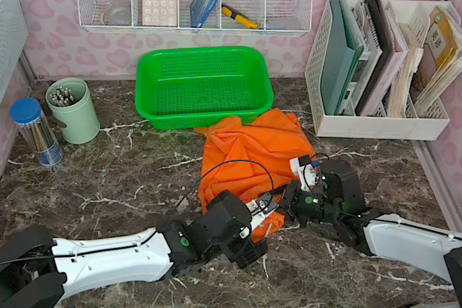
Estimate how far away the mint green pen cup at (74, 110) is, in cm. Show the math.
Physical size ≈ 10.3 cm
Opposite edges: (57, 118), (92, 101)
Apparent size = sqrt((92 - 57)^2 + (118 - 101)^2) = 39 px
Focal length ≈ 390 px
Depth = focal length * physical size / apparent size = 390 * 10.3 / 39 = 103.0 cm
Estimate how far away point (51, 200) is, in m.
0.97
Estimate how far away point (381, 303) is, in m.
0.81
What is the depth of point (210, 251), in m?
0.62
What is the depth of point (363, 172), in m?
1.01
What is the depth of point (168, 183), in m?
1.00
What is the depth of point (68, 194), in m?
0.98
